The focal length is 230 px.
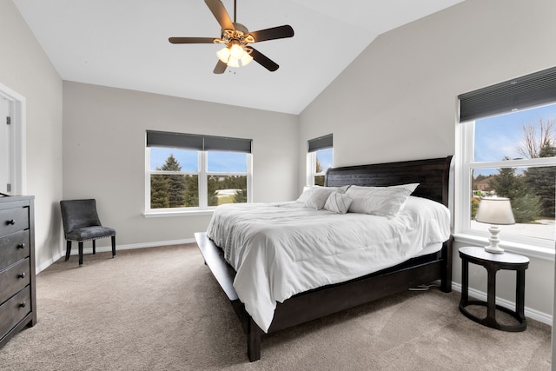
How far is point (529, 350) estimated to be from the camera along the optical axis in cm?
164

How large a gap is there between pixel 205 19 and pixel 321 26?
4.80ft

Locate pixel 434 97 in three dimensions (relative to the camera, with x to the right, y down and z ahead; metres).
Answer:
(1.83, -1.02, 2.71)

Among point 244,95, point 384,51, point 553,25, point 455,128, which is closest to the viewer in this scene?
point 553,25

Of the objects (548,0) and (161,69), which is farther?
(161,69)

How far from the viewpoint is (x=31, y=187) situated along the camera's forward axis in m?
2.83

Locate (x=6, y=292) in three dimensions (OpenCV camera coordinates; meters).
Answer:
(-1.87, 0.74, 1.60)

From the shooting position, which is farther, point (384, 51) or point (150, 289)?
point (384, 51)

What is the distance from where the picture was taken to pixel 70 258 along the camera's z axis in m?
3.50

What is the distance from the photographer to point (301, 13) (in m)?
2.83

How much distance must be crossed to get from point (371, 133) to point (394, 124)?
395mm

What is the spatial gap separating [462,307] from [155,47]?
4.57 meters

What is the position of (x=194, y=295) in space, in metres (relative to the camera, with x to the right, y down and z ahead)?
(-0.86, 1.14, 2.40)

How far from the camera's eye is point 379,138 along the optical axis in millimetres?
3379

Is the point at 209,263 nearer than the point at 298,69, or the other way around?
the point at 209,263

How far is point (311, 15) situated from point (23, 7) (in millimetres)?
3192

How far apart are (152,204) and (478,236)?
4779mm

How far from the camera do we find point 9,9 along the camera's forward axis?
7.88 feet

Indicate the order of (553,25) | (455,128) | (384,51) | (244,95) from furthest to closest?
(244,95), (384,51), (455,128), (553,25)

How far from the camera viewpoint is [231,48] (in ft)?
6.80

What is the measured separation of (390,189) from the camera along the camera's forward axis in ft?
8.61

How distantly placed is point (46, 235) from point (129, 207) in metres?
1.06

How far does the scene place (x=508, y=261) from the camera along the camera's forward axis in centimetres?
186
